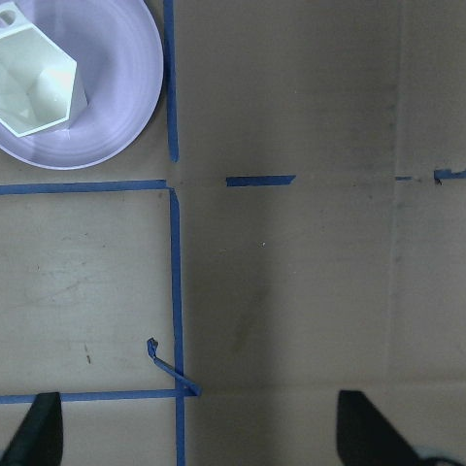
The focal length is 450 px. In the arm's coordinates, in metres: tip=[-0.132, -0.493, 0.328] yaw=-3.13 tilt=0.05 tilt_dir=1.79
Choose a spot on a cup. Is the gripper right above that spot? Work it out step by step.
Cup: pixel (28, 83)
Spot straight below the gripper: (175, 240)
Error right in the image ≈ -0.146 m
Error up in the image ≈ 0.163 m
Image right, in the arm's axes = (cos(yaw), sin(yaw)) = (cos(-3.13), sin(-3.13)) = (-1.000, -0.012)
Image up, in the arm's axes = (-sin(yaw), cos(yaw)) = (0.012, -1.000)
Move = error right × image right + error up × image up = -0.146 × (-1.000, -0.012) + 0.163 × (0.012, -1.000) = (0.148, -0.161) m
Target = tip + move = (-0.132, -0.493) + (0.148, -0.161) = (0.016, -0.654) m
Distance to move = √(0.148² + (-0.161)²) = 0.219 m
Lined up (within 0.02 m)? 0.219 ≥ 0.02, so no
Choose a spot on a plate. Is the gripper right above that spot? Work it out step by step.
Plate: pixel (116, 108)
Spot straight below the gripper: (175, 240)
Error right in the image ≈ -0.058 m
Error up in the image ≈ 0.139 m
Image right, in the arm's axes = (cos(yaw), sin(yaw)) = (cos(-3.13), sin(-3.13)) = (-1.000, -0.012)
Image up, in the arm's axes = (-sin(yaw), cos(yaw)) = (0.012, -1.000)
Move = error right × image right + error up × image up = -0.058 × (-1.000, -0.012) + 0.139 × (0.012, -1.000) = (0.060, -0.138) m
Target = tip + move = (-0.132, -0.493) + (0.060, -0.138) = (-0.072, -0.631) m
Distance to move = √(0.060² + (-0.138)²) = 0.150 m
Lined up (within 0.02 m)? 0.150 ≥ 0.02, so no
